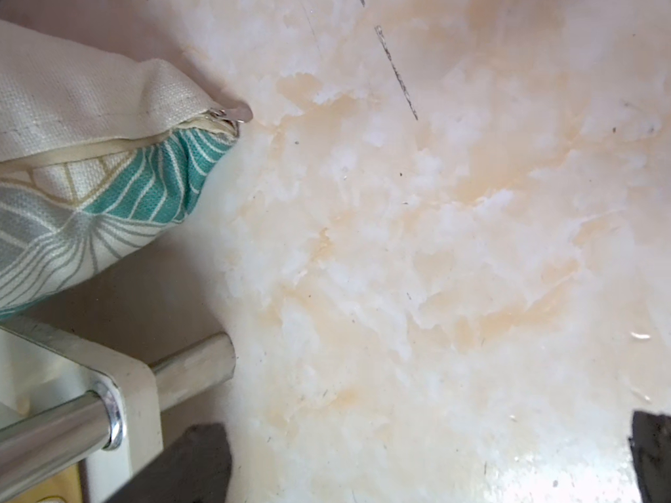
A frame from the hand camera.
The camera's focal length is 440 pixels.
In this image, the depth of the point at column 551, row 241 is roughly 153mm.
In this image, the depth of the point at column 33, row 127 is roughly 215mm.
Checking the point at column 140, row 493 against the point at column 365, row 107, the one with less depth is the point at column 140, row 493.
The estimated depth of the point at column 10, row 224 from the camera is 214mm.
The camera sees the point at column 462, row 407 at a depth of 191mm.
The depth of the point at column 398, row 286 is 202mm.
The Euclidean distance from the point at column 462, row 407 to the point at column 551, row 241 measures 80mm.
